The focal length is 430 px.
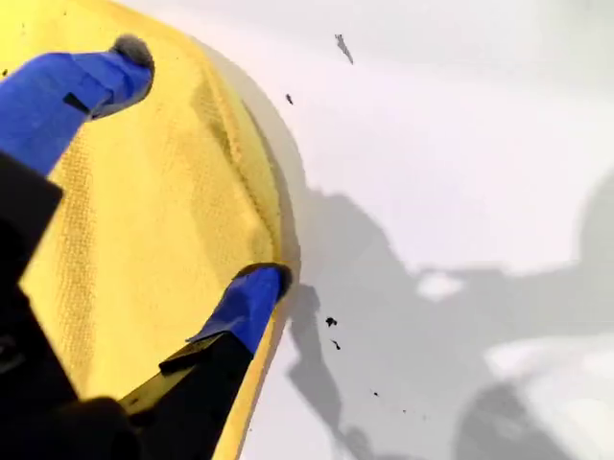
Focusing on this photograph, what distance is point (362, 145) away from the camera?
12.4 centimetres

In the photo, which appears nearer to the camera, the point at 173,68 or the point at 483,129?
the point at 483,129

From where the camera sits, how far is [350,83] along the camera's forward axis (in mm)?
121

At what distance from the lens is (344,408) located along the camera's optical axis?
153 millimetres

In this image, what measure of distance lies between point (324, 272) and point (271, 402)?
2.49 inches

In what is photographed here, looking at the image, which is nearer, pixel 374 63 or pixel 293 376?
pixel 374 63

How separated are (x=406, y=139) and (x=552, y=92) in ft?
0.115

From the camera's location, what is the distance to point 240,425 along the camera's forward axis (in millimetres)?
177

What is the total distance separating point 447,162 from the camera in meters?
0.112

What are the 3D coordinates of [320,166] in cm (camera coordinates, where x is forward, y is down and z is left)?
(13.3, -2.0, -0.3)

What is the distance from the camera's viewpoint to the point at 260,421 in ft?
0.576

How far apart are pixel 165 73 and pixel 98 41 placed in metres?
0.035

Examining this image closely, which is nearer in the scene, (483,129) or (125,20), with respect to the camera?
(483,129)

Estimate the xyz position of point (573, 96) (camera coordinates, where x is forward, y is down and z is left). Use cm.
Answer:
(9.4, -2.9, -5.7)

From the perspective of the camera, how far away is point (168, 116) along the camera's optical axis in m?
0.152

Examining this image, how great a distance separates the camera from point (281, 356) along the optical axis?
161mm
